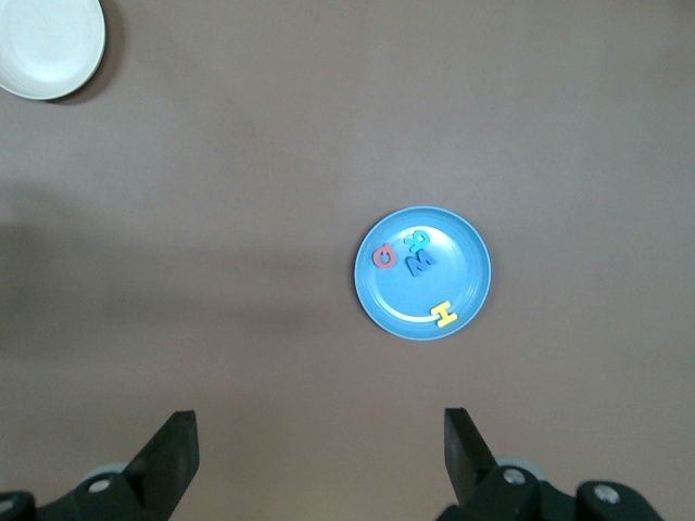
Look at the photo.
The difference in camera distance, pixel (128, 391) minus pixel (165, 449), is fifty-five centimetres.
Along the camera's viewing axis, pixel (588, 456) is sixty-five centimetres out.
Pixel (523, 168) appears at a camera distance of sixty-one centimetres.
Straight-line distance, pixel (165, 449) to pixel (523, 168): sixty-one centimetres.
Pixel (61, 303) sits sixty-six centimetres from the camera.
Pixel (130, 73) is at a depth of sixty-one centimetres.
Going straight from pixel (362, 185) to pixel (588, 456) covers fifty-five centimetres.
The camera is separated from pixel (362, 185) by sixty-two centimetres.
